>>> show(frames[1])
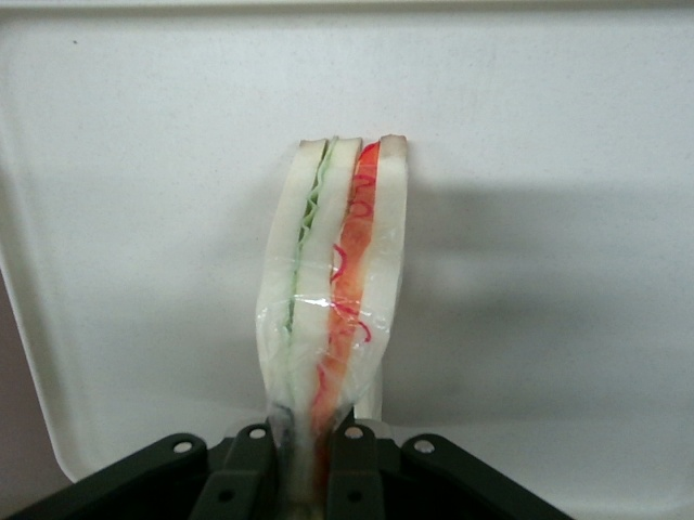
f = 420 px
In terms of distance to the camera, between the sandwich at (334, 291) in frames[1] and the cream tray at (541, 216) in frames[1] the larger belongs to the cream tray.
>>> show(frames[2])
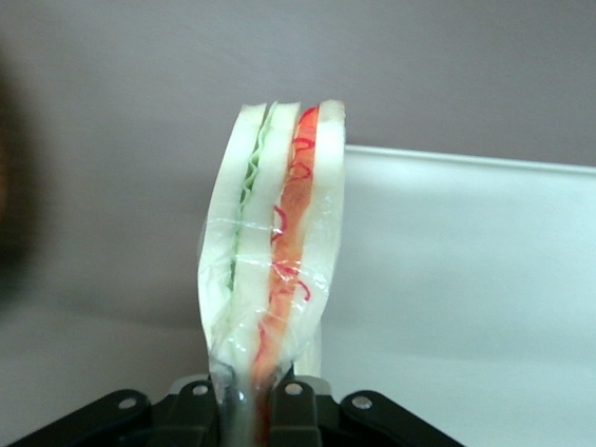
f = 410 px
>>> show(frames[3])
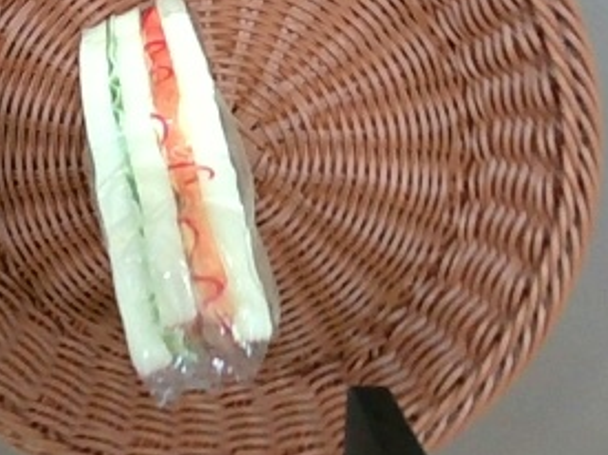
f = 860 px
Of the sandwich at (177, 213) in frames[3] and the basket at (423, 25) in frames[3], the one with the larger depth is the basket.
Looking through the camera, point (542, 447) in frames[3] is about 44 cm away.
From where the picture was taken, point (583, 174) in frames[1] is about 18 cm away.
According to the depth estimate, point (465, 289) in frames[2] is 30 cm from the camera.
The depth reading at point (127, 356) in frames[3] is 40 cm.
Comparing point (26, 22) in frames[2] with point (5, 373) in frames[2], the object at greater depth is point (5, 373) in frames[2].
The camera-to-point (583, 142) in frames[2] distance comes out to 27 cm.
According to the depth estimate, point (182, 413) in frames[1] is 24 cm from the camera.
